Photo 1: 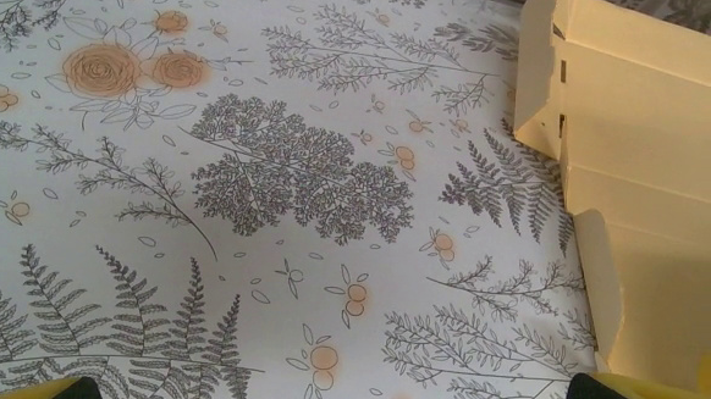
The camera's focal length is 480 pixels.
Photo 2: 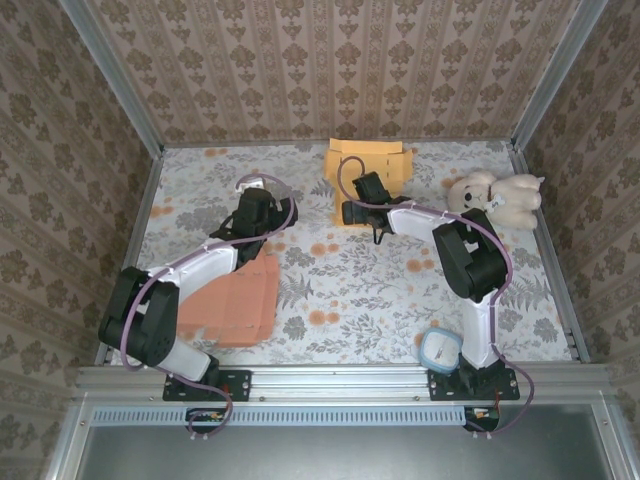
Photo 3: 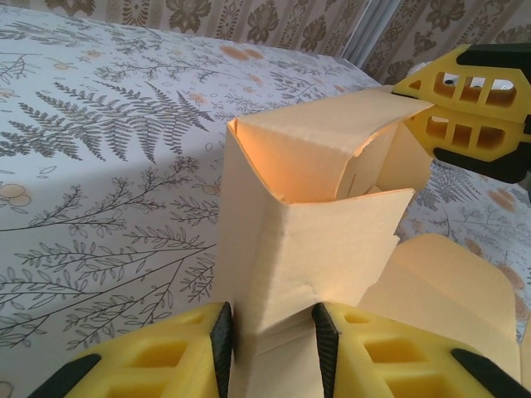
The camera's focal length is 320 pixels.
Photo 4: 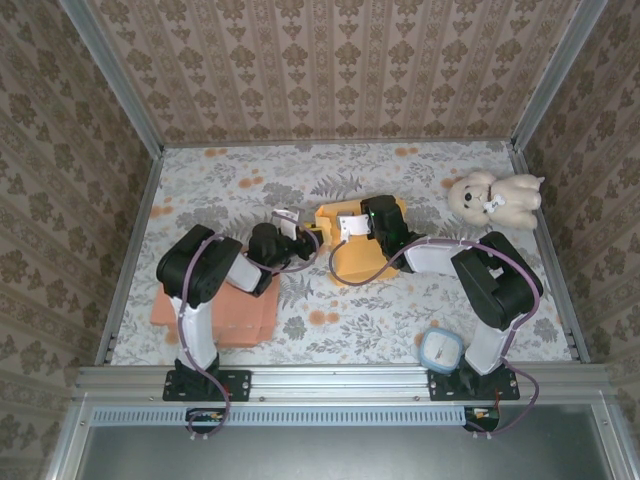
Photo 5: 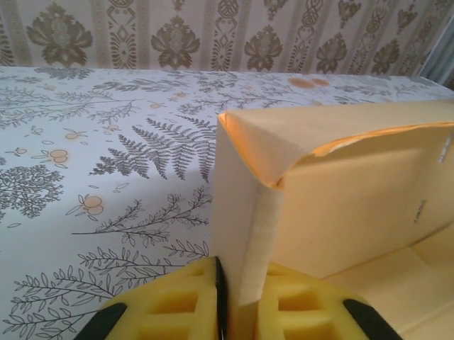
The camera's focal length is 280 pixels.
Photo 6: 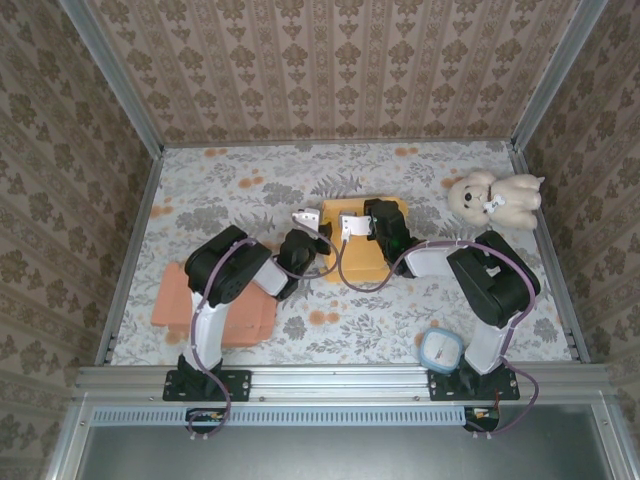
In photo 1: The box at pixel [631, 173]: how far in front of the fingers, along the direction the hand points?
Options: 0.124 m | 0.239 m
0.239 m
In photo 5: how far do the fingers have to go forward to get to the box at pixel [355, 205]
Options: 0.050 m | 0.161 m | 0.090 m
0.050 m
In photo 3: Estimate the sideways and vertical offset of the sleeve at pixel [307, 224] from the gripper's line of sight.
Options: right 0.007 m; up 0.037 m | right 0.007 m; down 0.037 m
right 0.007 m; up 0.037 m
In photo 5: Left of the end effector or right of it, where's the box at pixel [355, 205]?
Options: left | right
right
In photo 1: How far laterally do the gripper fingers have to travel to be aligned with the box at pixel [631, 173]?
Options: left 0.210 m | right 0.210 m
right 0.210 m
